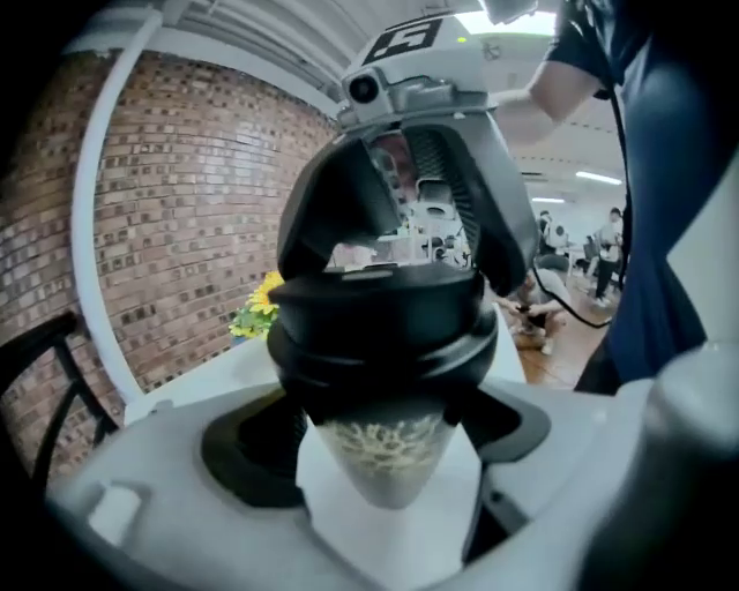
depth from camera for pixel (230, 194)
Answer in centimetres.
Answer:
From the lens, pixel (230, 194) is about 73.5 centimetres away.
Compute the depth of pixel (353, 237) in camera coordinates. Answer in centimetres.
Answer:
Looking through the camera, pixel (353, 237) is about 13.5 centimetres away.
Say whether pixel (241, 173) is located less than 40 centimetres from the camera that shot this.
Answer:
no
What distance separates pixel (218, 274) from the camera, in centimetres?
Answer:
Pixel (218, 274) appears at a camera distance of 74.9 centimetres.
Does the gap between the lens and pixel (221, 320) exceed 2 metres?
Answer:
no
